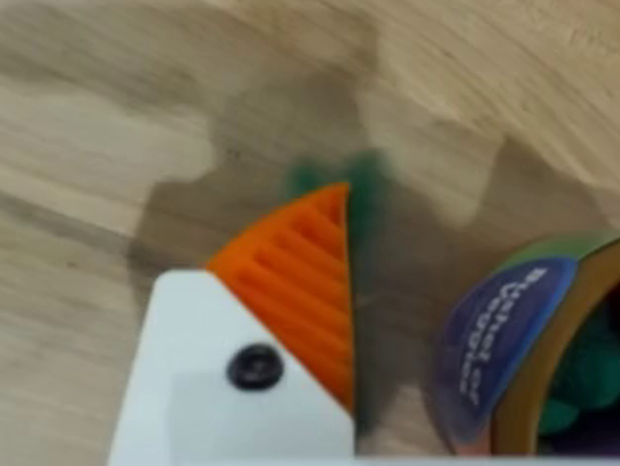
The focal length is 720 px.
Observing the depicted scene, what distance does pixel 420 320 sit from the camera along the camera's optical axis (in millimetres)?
259

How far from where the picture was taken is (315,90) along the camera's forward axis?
0.243m

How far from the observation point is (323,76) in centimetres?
24.2

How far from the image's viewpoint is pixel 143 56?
0.229 metres

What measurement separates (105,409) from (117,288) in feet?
0.130

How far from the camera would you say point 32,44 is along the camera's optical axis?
0.220 meters

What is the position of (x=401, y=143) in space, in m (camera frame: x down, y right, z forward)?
(-0.031, 0.032, 0.252)

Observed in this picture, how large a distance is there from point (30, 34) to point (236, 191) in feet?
0.255

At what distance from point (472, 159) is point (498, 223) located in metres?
0.026

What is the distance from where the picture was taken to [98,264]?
0.234 metres

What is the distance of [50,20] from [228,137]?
64 millimetres

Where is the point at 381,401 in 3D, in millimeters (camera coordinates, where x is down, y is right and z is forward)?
(60, 26, 259)

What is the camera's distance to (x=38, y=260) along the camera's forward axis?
230mm

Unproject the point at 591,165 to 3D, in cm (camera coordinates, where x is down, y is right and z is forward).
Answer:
(-2.6, 10.7, 26.9)

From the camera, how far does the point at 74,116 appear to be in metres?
0.226

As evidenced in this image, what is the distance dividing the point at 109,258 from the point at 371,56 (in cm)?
11.0

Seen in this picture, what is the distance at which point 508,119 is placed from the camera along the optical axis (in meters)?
0.260

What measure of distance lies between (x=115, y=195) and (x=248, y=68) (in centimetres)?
5.9
